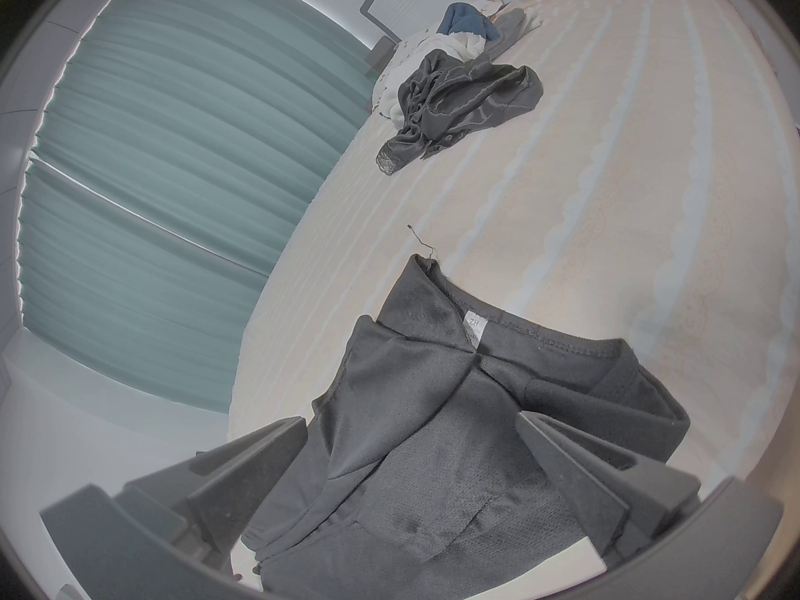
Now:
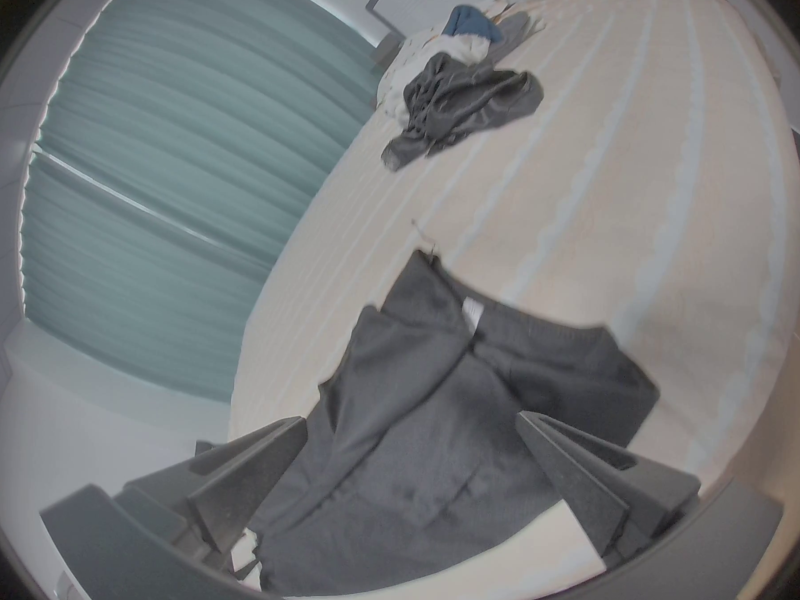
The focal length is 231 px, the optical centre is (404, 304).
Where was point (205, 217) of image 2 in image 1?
[201, 226]
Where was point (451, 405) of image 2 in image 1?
[457, 428]
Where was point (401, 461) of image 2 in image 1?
[401, 487]
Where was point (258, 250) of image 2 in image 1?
[257, 258]
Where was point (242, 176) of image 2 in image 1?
[238, 184]
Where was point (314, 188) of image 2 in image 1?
[311, 194]
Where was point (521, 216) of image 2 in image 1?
[526, 217]
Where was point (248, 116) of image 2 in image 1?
[243, 124]
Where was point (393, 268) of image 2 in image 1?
[389, 276]
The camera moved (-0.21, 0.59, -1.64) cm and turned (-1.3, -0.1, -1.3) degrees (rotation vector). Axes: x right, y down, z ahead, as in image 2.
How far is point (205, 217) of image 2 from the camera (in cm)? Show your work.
Match in image 1: (201, 226)
Lens distortion: too large to triangulate
Depth by eye ≈ 116.6 cm
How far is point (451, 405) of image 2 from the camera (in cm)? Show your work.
Match in image 1: (457, 428)
Lens distortion: too large to triangulate
Depth by eye ≈ 14.8 cm
